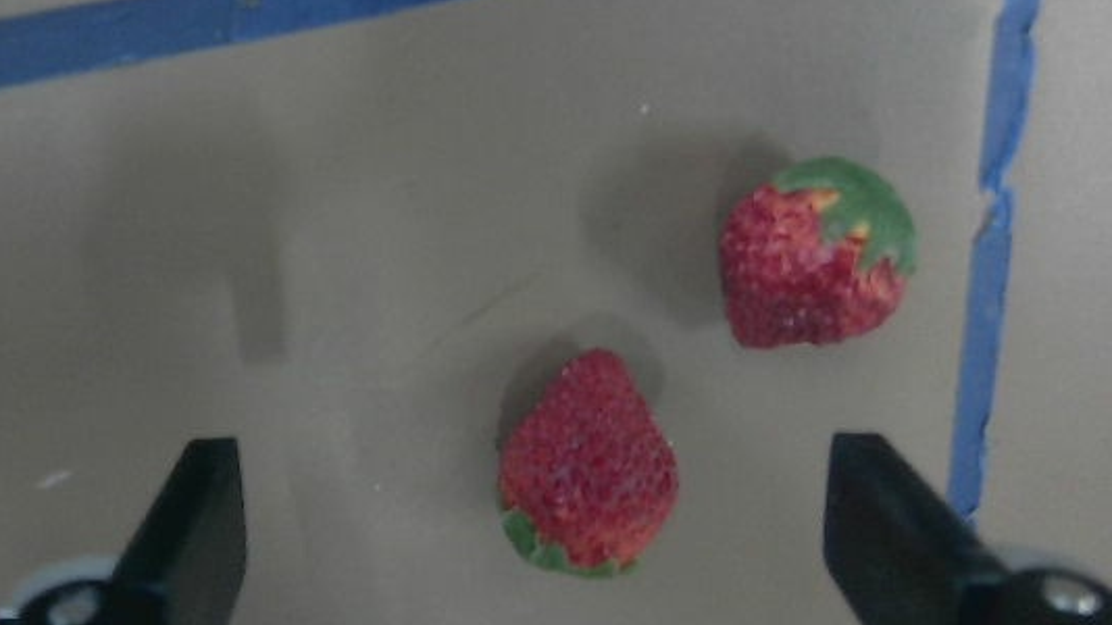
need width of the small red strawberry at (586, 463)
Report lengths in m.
Maybe 0.030 m.
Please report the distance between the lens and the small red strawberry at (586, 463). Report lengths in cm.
Roughly 16.6 cm.
